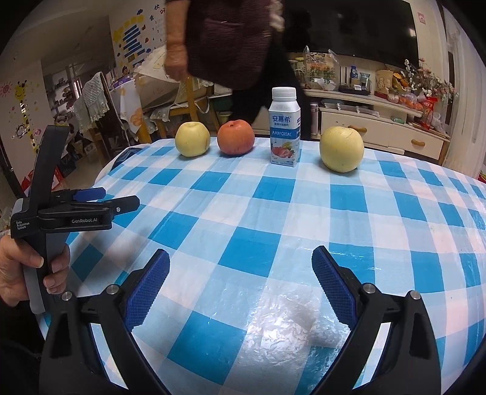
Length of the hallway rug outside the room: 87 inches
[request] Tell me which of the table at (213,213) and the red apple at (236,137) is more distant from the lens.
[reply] The red apple
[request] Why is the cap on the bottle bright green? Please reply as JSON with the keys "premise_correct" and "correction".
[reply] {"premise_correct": false, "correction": "The cap on the bottle is white, not bright green."}
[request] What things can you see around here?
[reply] I can see round fruits, a white bottle, a checked tablecloth, black gripper fingers, a hand holding a black device, and a cluttered cabinet behind.
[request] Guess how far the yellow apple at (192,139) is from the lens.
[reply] Around 14.4 in
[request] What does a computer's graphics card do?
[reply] It processes and produces the images that are shown on the screen.
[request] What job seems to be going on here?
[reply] Handling items on a table with grippers
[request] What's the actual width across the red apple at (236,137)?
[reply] Around 3.0 in
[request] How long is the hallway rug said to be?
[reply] The hallway rug is said to be 87 inches long.
